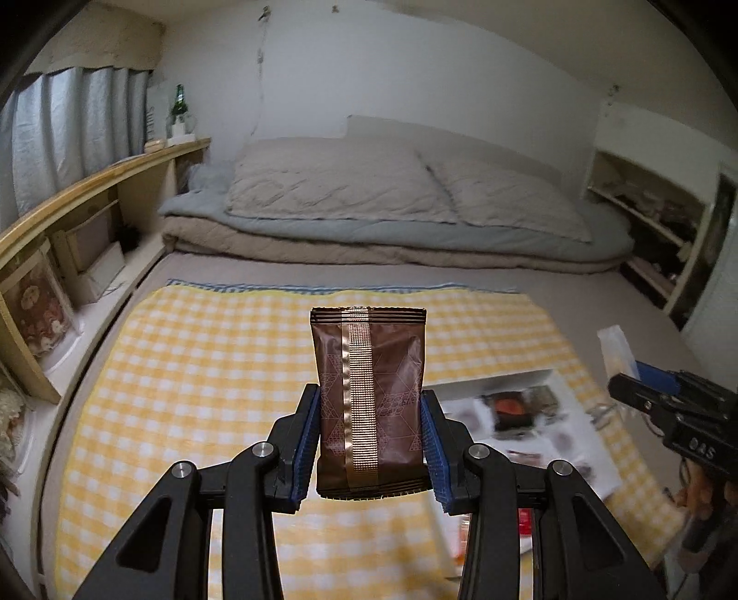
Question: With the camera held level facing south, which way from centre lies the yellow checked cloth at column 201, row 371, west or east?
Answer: east

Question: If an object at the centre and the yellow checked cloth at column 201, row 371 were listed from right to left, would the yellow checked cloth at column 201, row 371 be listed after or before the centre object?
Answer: after

